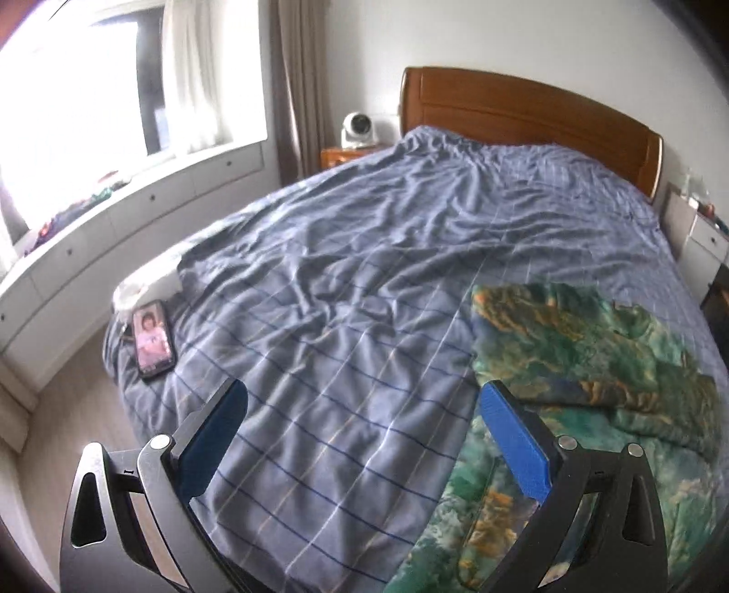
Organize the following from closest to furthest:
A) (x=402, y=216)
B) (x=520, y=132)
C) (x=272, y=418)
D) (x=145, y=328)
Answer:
1. (x=272, y=418)
2. (x=145, y=328)
3. (x=402, y=216)
4. (x=520, y=132)

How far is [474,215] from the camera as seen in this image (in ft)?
2.234

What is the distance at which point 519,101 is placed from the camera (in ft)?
3.922

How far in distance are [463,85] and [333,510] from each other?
2010 mm

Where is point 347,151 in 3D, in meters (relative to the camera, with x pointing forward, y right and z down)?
(1.650, -0.103, -0.980)

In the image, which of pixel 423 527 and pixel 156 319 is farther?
pixel 156 319

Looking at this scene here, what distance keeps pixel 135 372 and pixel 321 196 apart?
613mm

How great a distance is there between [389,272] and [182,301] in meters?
0.364

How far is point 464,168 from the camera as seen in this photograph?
108.7cm

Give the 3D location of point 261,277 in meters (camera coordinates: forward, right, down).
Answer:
(0.470, -0.177, -0.045)

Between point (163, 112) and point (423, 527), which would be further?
point (163, 112)

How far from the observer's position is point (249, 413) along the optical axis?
0.283m

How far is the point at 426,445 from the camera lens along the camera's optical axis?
25.8 cm

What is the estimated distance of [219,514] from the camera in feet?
0.625

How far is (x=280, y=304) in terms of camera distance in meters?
0.428

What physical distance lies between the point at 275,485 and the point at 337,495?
0.062m

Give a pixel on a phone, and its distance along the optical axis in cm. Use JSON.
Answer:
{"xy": [153, 340], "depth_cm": 35.4}

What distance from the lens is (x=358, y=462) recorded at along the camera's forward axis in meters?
0.247
